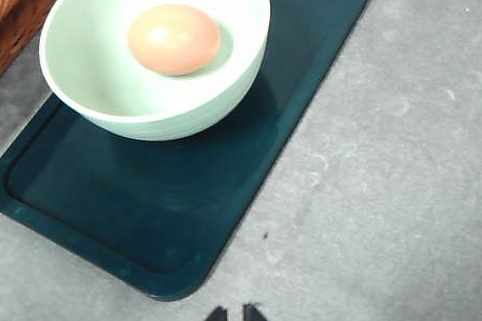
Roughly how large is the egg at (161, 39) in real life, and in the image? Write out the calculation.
Actual span: about 5.8 cm
Opposite edges: (128, 39), (219, 39)
Span in pixels = 219 - 128 = 91 px
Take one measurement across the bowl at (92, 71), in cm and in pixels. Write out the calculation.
Actual span: about 12.4 cm
Opposite edges: (39, 48), (264, 48)
Span in pixels = 264 - 39 = 225 px
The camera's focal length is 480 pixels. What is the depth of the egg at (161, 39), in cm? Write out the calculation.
Depth = focal length * actual span / span in pixels = 480 * 5.8 / 91 = 30.6 cm
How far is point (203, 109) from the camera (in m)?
0.253
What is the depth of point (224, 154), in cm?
29.9
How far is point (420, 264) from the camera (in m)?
0.258
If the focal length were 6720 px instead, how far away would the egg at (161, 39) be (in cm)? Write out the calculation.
Depth = focal length * actual span / span in pixels = 6720 * 5.8 / 91 = 428.3 cm
